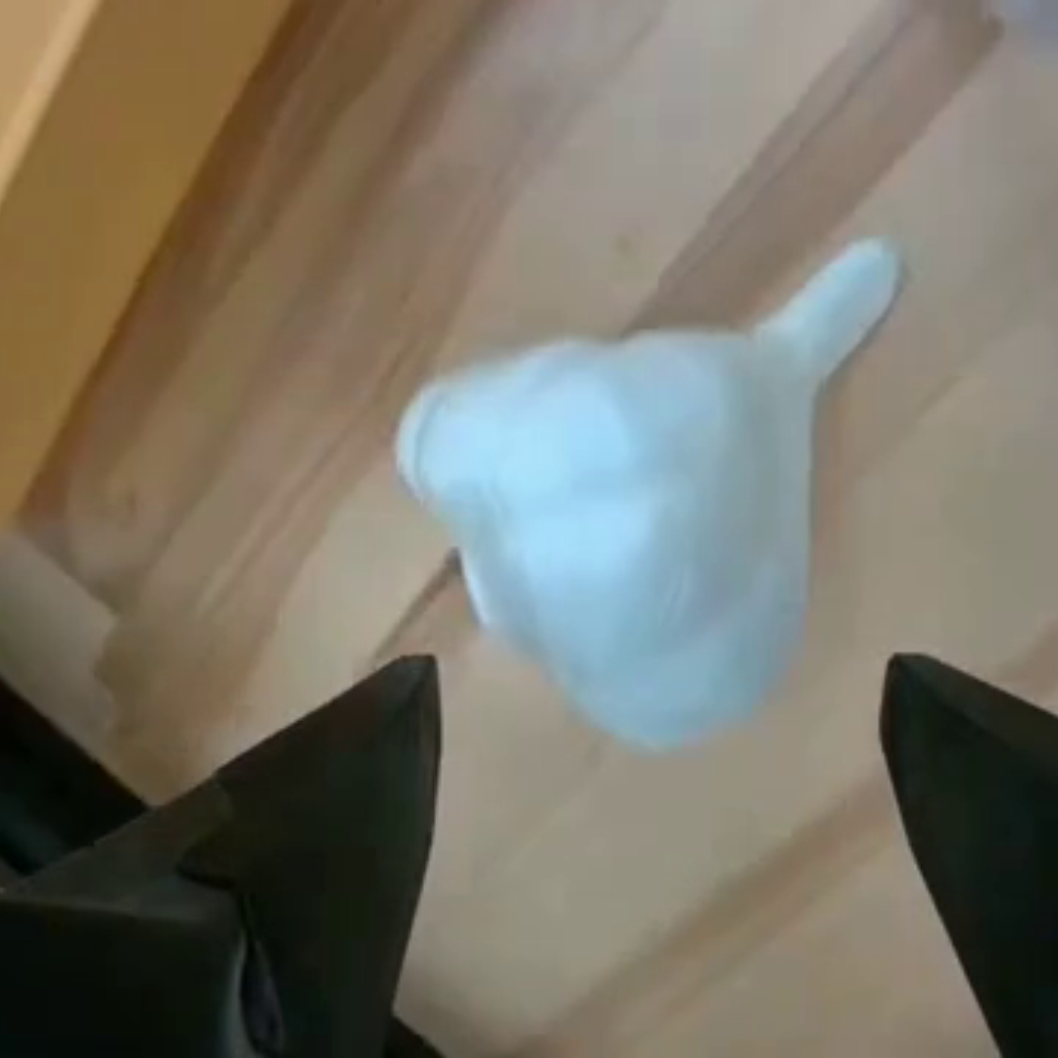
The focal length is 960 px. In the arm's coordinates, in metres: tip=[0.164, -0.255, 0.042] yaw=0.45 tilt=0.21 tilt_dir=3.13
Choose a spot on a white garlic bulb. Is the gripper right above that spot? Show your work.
White garlic bulb: at (639, 530)
Going straight down, the gripper lands at: (696, 571)
Offset right in the image ~ -0.004 m
Offset up in the image ~ 0.020 m
Image right, in the arm's axes = (cos(yaw), sin(yaw)) = (cos(0.45), sin(0.45)) = (0.900, 0.435)
Image up, in the arm's axes = (-sin(yaw), cos(yaw)) = (-0.435, 0.900)
Move = offset right * image right + offset up * image up = -0.004 * (0.900, 0.435) + 0.020 * (-0.435, 0.900) = (-0.012, 0.016) m
Target = tip + move = (0.164, -0.255) + (-0.012, 0.016) = (0.152, -0.239) m
Distance to move = sqrt((-0.012)**2 + 0.016**2) = 0.02000 m
Lined up (within 0.02 m)? 0.02000 >= 0.02, so no
